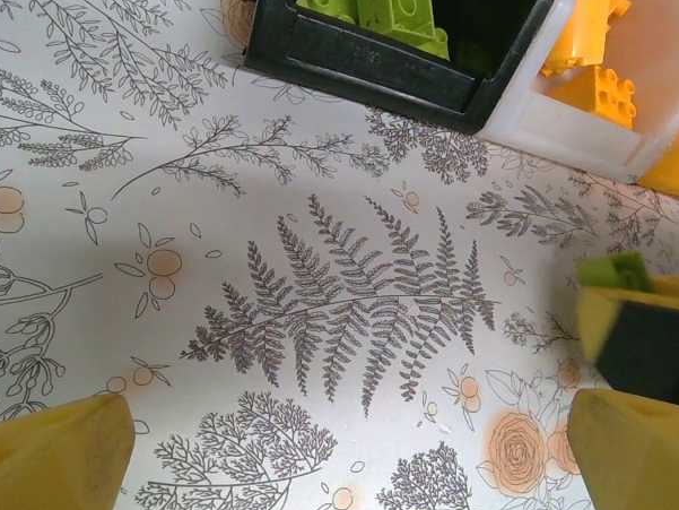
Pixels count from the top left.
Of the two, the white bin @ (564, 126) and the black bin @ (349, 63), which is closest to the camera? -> The black bin.
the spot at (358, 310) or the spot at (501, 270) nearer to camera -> The spot at (358, 310).
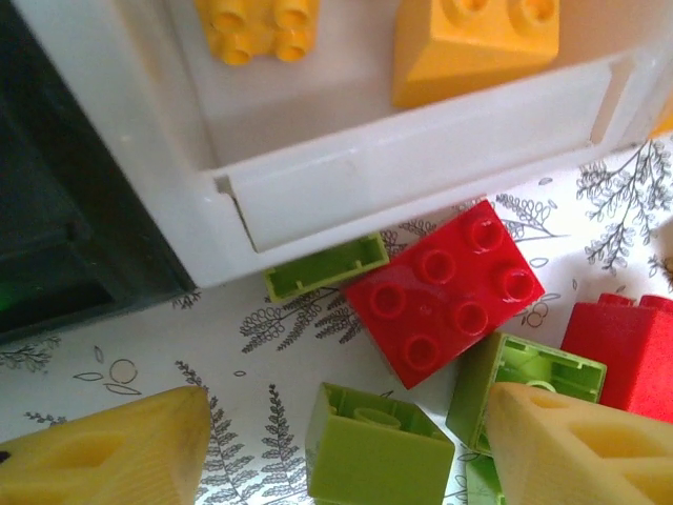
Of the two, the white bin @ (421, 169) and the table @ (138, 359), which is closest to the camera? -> The white bin.
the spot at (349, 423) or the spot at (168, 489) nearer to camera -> The spot at (168, 489).
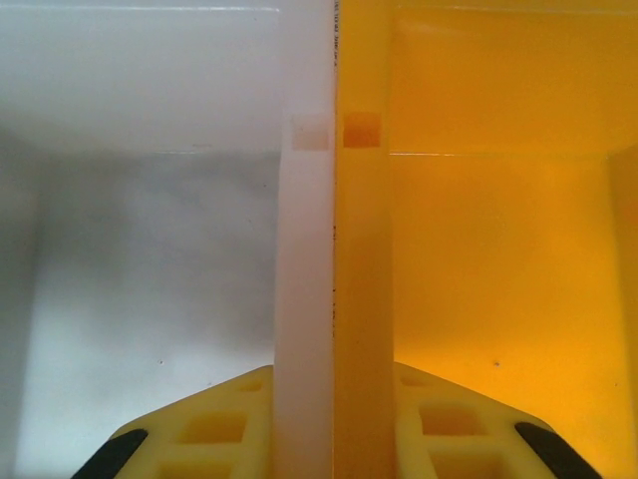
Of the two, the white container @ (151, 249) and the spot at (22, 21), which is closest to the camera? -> The spot at (22, 21).
